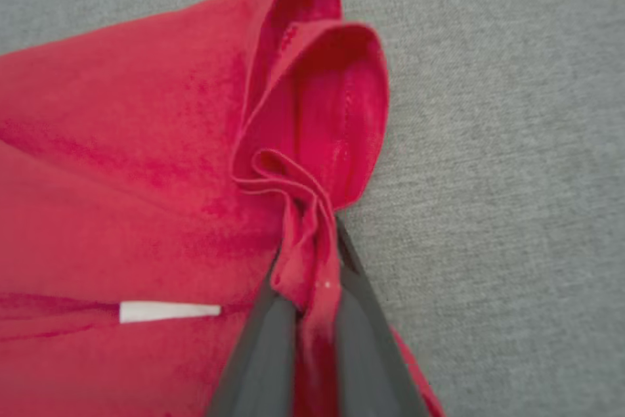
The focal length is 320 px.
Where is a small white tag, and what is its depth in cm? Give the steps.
Location: (168, 310)
Endpoints: (119, 312), (217, 305)
Size in the image = √((217 - 119)² + (312 - 305)²) = 98 px
Real size ≈ 2.8 cm
Depth = focal length · real size / size in the image = 320 · 2.8 / 98 = 9.1 cm
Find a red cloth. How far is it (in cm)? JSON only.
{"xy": [79, 194], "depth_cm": 9.5}
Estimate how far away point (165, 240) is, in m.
0.09
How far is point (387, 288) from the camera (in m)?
0.09
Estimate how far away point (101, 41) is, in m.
0.11
